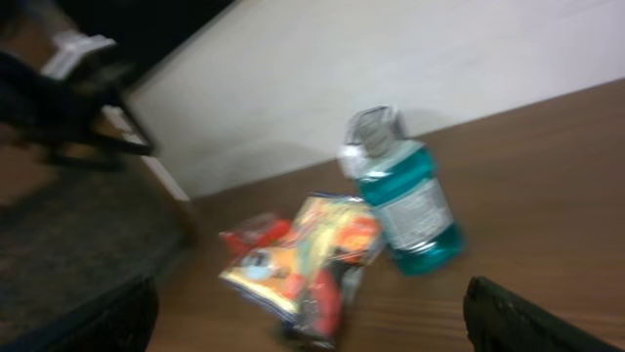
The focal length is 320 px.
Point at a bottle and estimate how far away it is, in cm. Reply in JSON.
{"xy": [397, 182], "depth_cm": 29.1}
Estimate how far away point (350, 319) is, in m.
0.332
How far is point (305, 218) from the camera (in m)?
0.496
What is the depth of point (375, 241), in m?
0.392
